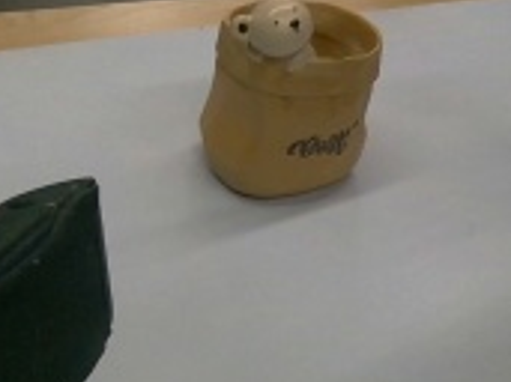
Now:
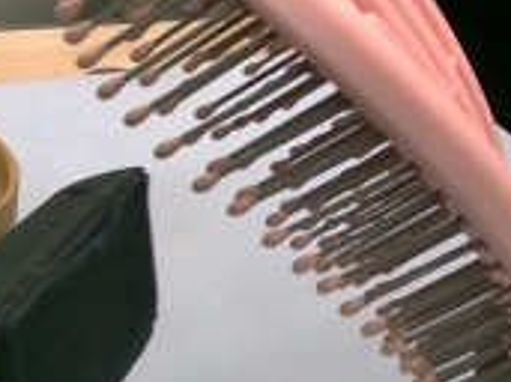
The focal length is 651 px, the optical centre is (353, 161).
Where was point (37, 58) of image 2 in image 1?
hidden
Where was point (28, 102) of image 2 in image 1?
hidden
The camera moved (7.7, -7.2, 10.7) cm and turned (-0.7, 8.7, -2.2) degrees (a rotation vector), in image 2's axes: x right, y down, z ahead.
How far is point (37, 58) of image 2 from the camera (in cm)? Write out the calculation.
Match in image 1: hidden, so can't triangulate
Depth by eye ≈ 44.2 cm
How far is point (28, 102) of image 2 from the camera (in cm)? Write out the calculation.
Match in image 1: hidden, so can't triangulate
Depth by eye ≈ 37.3 cm
